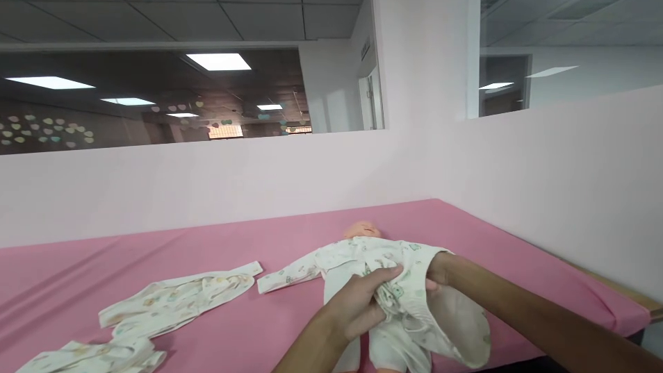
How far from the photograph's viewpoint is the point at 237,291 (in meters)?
0.592

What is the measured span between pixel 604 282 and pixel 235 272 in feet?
2.863

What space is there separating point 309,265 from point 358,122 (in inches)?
78.33

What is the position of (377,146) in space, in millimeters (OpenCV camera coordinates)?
(219, -247, 996)

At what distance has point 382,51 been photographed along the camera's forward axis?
0.856 m

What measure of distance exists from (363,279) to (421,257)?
0.294ft

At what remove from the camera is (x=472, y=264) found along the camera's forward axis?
0.301 meters

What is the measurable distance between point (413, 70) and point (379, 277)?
97.7 centimetres

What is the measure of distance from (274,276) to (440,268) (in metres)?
0.423

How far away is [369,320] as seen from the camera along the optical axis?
291 mm

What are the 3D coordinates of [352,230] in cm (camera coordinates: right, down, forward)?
(6.4, 16.4, 64.8)

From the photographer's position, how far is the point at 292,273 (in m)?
0.584

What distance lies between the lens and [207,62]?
2413 mm

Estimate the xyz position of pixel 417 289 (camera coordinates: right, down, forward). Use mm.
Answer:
(103, 160, 266)

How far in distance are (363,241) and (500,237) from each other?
426 millimetres

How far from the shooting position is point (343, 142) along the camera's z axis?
1.023 metres

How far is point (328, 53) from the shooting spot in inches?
75.90

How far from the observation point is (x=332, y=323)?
11.13 inches
